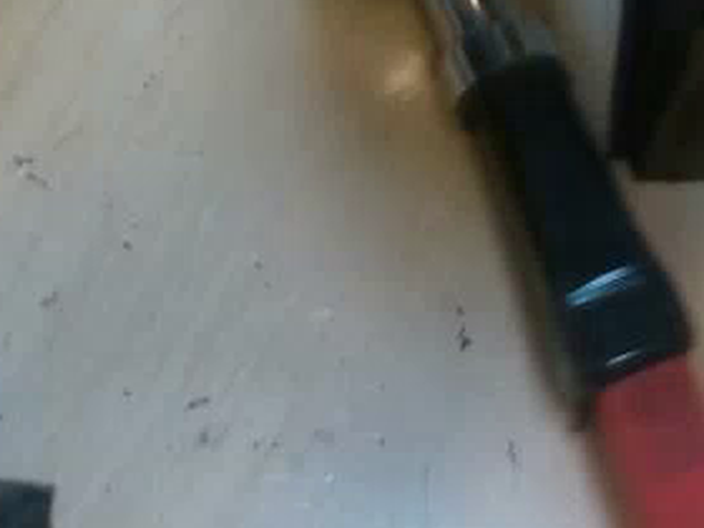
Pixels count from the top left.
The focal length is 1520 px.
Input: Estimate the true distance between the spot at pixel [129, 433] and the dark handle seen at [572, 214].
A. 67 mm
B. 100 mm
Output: B
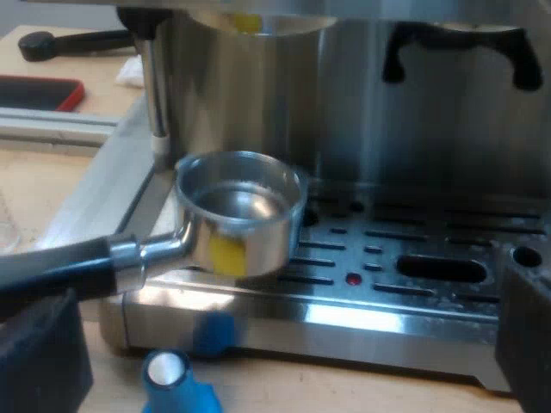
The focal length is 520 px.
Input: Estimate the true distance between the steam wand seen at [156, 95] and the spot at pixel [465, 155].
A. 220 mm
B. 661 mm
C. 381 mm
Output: A
